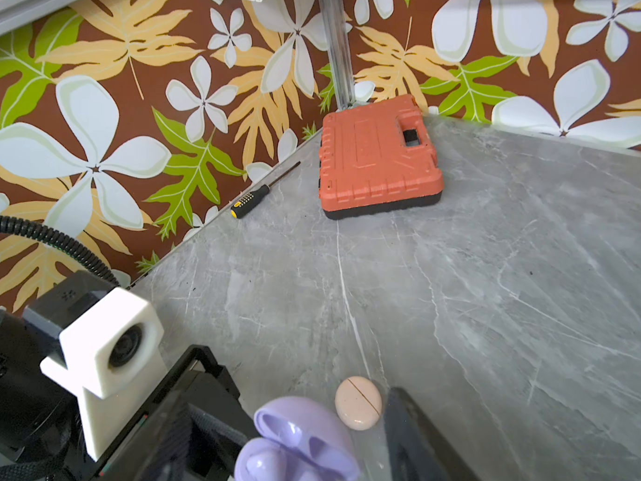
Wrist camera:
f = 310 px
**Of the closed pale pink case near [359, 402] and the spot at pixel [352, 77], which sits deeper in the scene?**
The spot at pixel [352, 77].

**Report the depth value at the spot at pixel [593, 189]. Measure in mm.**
487 mm.

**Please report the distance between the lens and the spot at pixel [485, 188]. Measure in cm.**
53.1 cm.

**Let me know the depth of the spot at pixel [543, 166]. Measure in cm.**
53.4 cm.

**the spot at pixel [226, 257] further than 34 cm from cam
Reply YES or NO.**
YES.

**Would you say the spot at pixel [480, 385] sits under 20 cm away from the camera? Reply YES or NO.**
NO.

